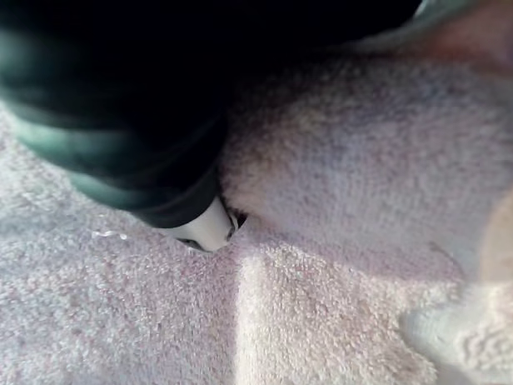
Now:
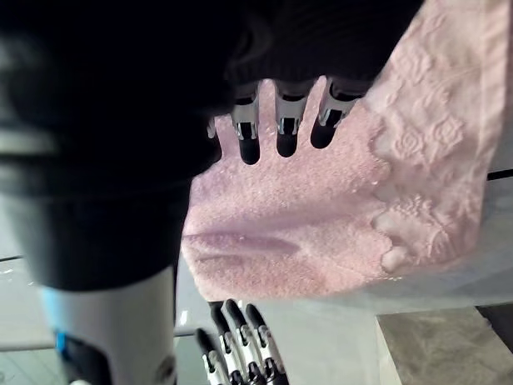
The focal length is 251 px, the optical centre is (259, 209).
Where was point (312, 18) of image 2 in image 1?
moved
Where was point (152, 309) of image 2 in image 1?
on the gripper
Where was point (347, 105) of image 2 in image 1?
moved
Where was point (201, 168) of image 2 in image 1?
on the gripper
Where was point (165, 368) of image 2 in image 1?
on the gripper
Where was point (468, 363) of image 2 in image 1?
out of view
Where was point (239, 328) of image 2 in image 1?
out of view
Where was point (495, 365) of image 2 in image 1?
out of view
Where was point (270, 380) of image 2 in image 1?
out of view
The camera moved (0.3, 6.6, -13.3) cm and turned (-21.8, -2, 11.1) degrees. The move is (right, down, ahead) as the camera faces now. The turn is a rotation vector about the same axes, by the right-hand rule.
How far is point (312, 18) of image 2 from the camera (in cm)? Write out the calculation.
Match in image 1: it moved, so can't triangulate
Depth ≈ 6.3 cm
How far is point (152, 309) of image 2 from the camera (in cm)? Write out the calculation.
Match in image 1: it moves with the camera, so can't triangulate
Depth ≈ 7.0 cm
